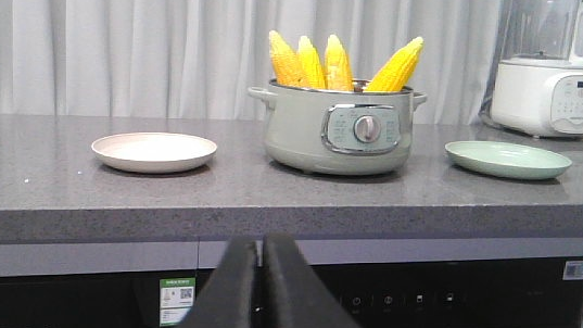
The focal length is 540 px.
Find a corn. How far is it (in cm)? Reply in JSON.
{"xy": [393, 76], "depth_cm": 87.8}
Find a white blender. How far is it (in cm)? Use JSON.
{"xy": [549, 85], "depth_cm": 119.9}
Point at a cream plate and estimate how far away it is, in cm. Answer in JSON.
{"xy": [516, 166], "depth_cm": 84.6}
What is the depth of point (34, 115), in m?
1.202
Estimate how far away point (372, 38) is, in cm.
132.6
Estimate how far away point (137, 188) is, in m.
0.725
